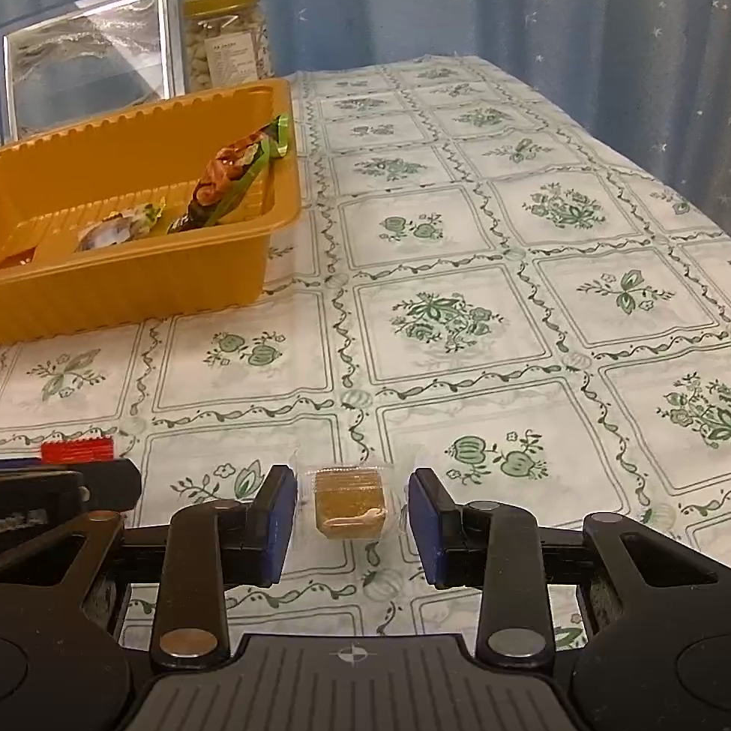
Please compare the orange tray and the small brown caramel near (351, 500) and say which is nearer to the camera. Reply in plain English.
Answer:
Pretty sure it's the small brown caramel.
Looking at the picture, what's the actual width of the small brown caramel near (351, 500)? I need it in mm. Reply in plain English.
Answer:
That'd be about 17 mm.
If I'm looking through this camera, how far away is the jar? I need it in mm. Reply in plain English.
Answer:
Roughly 500 mm.
